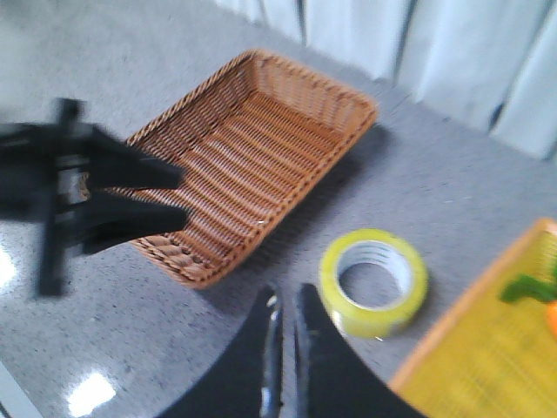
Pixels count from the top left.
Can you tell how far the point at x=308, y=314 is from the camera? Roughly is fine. Looking through the camera, the point at x=308, y=314 is about 9 cm away.
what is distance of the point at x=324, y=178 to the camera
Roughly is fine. Looking through the camera, the point at x=324, y=178 is about 59 cm away.
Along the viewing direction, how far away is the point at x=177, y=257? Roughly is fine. The camera sees the point at x=177, y=257 at a depth of 48 cm.
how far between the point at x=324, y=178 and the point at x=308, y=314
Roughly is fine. The 3D distance between the point at x=324, y=178 and the point at x=308, y=314 comes to 50 cm.
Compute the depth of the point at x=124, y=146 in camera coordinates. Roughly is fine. From the lens, the point at x=124, y=146 is about 30 cm away.
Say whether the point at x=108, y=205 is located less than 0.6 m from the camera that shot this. Yes
